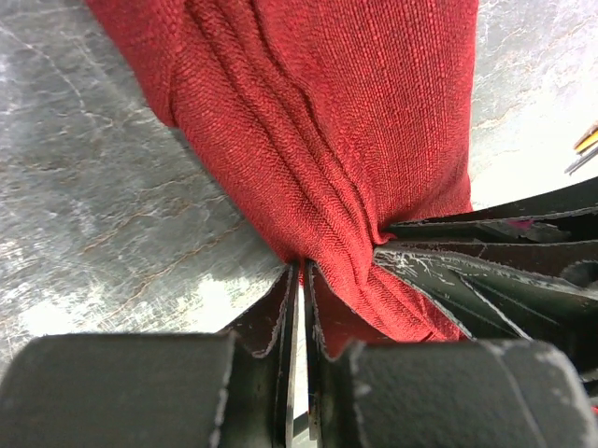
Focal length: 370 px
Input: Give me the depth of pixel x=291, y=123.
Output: roughly 109 mm
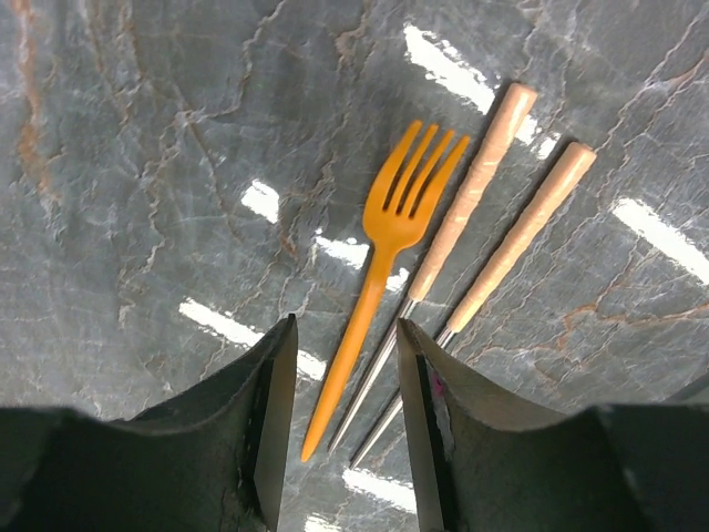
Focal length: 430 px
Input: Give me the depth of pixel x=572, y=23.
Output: roughly 121 mm
